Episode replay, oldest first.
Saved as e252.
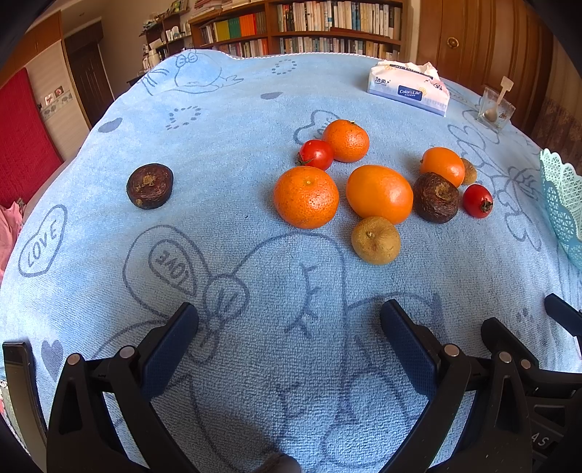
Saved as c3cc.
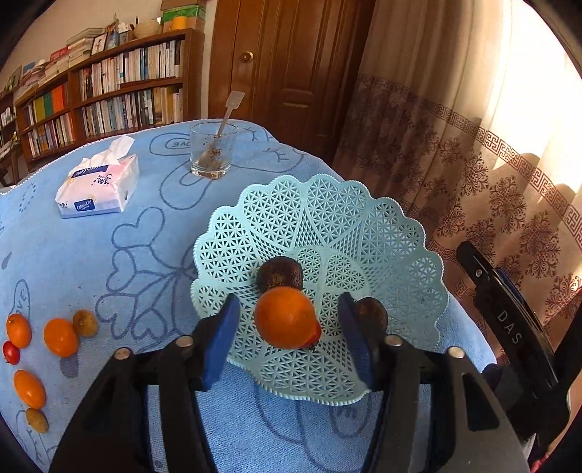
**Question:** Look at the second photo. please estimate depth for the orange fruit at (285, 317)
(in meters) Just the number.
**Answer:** 0.141

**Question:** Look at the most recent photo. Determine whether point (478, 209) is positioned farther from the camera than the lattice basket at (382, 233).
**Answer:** yes

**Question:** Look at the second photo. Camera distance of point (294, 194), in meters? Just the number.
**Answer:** 0.238

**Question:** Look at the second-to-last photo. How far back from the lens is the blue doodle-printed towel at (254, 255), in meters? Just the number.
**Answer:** 0.129

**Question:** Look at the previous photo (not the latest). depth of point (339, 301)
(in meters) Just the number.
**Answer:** 0.111

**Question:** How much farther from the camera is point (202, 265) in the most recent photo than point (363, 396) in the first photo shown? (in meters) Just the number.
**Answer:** 0.085

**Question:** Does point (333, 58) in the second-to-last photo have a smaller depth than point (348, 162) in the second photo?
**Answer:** yes

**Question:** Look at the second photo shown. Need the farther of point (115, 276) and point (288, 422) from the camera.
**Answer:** point (115, 276)

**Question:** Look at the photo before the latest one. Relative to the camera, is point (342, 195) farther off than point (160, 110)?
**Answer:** no

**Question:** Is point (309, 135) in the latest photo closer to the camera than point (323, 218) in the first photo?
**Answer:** no

